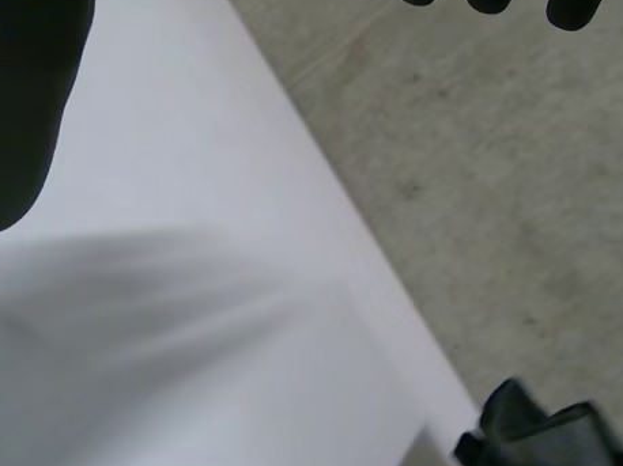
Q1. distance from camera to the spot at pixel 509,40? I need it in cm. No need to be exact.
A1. 60 cm

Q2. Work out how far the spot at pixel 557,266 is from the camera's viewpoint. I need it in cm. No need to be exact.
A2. 59 cm

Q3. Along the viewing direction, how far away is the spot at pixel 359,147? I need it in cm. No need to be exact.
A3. 68 cm

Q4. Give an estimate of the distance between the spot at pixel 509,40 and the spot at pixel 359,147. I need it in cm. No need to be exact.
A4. 22 cm

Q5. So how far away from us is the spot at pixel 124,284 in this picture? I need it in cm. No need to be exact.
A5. 27 cm

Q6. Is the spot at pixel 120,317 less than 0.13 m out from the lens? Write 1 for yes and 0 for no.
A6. 0

